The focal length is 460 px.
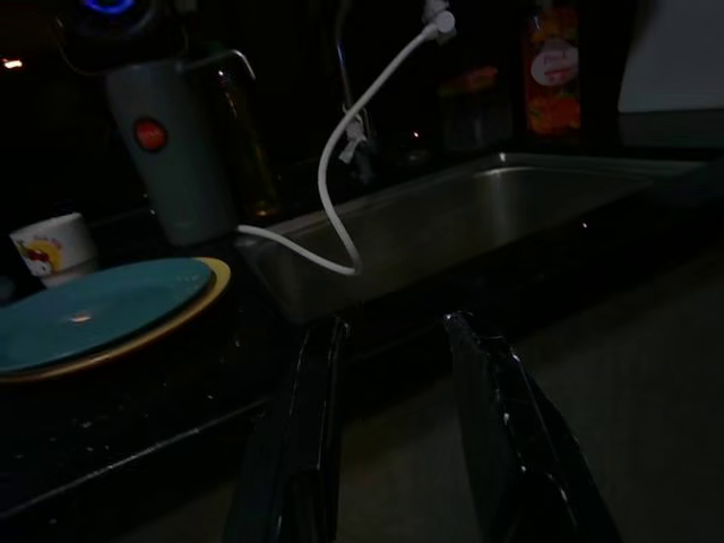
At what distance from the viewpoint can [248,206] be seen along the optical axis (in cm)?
71.8

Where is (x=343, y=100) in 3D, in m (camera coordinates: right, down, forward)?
(-0.036, -0.287, 0.778)

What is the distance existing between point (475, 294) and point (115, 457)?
25.0cm

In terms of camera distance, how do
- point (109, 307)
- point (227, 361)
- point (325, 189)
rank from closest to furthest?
point (227, 361) → point (109, 307) → point (325, 189)

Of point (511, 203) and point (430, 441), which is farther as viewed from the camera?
point (511, 203)

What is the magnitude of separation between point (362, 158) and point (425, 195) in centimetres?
12.4

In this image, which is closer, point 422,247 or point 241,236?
point 241,236

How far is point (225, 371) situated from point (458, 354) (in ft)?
0.817

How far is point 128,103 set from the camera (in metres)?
0.569

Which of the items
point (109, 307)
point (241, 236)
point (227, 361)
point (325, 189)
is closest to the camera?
point (227, 361)

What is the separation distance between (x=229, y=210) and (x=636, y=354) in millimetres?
538

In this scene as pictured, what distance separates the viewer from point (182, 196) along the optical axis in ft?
2.026

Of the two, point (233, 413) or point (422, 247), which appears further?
point (422, 247)

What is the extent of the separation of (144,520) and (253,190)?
51.9 cm

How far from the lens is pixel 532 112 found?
0.803 meters

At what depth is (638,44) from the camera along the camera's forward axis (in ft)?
2.681

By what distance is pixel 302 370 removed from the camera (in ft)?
0.269

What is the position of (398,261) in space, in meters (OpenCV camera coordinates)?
(0.060, -0.012, 0.795)

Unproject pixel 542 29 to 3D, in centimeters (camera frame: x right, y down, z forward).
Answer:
(29.3, -39.2, 74.5)

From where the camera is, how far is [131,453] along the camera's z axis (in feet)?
0.838

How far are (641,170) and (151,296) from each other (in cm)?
62.3

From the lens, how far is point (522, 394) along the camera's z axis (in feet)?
0.244

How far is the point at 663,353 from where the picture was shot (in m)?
0.464
